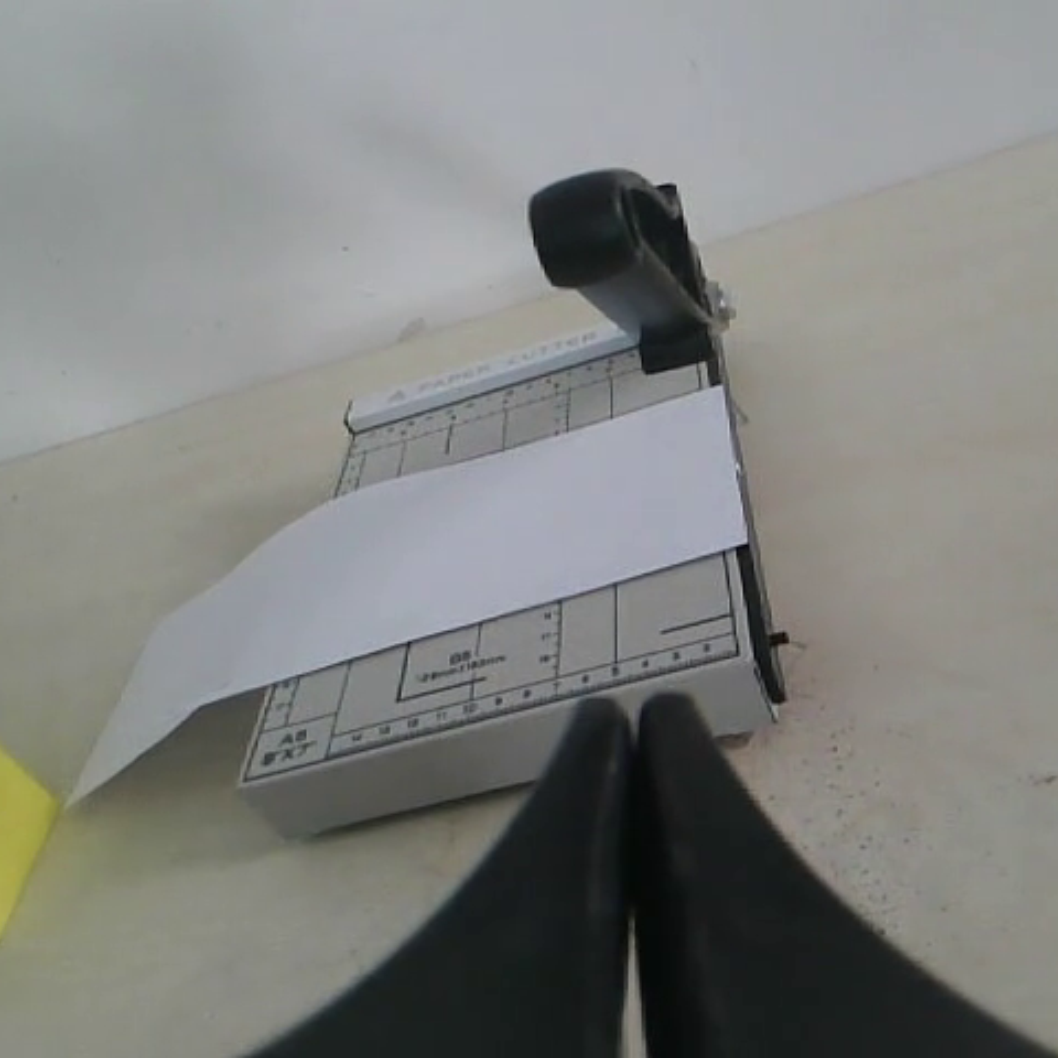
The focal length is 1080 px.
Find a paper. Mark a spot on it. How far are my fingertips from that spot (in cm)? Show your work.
Where the fingertips would meet: pixel (633, 768), depth ~ 12.0 cm
Paper: pixel (428, 552), depth ~ 42.2 cm
Forward = object depth - fingertip depth = 42.2 - 12.0 = 30.2 cm
Right of the fingertips ~ -8.1 cm
Down from the fingertips ~ -0.4 cm
Total distance = sqrt(forward**2 + right**2 + down**2) = sqrt(30.2**2 + (-8.1)**2 + (-0.4)**2) = 31.3 cm
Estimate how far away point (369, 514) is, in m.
0.458
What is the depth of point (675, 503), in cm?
39.3
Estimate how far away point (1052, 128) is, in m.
0.593
